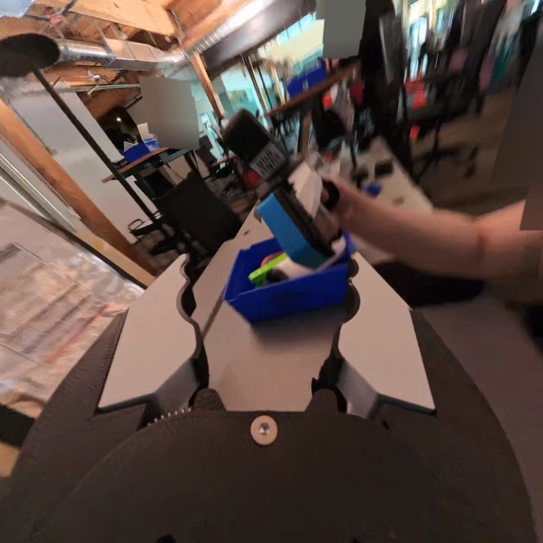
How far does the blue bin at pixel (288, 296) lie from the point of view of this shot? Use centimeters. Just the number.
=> 46.7
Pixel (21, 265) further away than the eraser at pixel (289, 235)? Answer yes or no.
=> yes
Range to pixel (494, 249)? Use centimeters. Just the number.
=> 33.2
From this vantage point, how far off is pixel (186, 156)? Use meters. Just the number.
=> 3.131
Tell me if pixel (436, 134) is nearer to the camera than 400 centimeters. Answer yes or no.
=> yes
